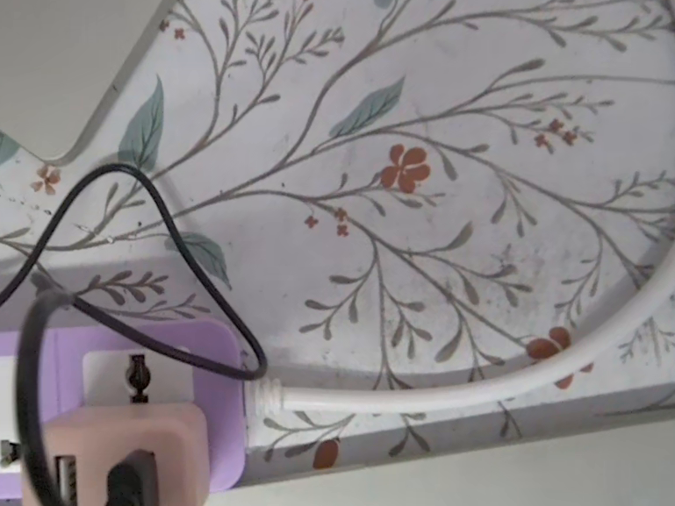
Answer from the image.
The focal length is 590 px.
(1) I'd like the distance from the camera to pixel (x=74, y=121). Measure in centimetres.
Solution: About 19.2 cm.
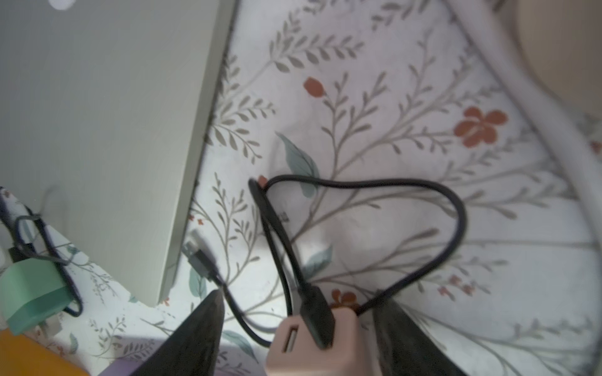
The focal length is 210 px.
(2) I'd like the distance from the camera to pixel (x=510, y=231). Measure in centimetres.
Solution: About 7.8 cm.
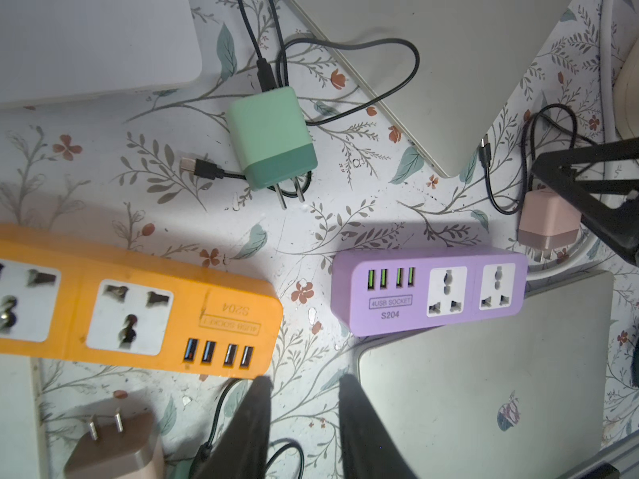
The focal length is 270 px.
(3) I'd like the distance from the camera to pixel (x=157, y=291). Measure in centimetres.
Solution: About 13.6 cm.
